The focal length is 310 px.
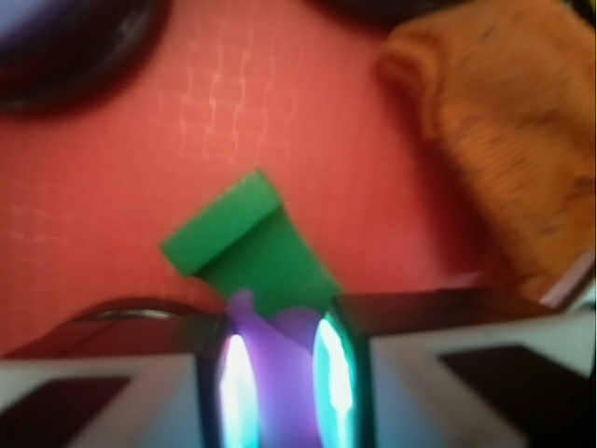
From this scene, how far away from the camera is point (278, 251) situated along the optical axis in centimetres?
8.8

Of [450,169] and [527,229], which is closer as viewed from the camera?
[527,229]

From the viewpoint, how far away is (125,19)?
7.8 centimetres

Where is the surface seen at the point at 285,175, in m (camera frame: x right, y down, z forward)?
(0.001, -0.017, 0.099)

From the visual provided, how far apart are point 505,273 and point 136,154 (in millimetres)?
121

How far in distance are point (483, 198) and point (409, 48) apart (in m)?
0.047

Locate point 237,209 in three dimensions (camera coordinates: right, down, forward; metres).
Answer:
(-0.011, -0.005, 0.074)

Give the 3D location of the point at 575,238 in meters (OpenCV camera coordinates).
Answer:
(0.088, 0.003, 0.084)

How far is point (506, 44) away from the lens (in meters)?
0.079

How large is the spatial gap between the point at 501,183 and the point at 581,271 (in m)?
0.067

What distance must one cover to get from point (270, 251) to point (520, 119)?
0.086 m

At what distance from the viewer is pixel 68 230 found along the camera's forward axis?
92mm

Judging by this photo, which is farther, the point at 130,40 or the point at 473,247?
the point at 473,247

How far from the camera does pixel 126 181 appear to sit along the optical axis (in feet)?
0.305

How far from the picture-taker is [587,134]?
0.092m

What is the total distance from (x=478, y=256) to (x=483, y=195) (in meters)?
0.039

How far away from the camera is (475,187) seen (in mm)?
83

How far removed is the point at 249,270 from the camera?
8.7 cm

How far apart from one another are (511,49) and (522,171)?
3.5 centimetres

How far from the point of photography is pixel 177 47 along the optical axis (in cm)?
9.1
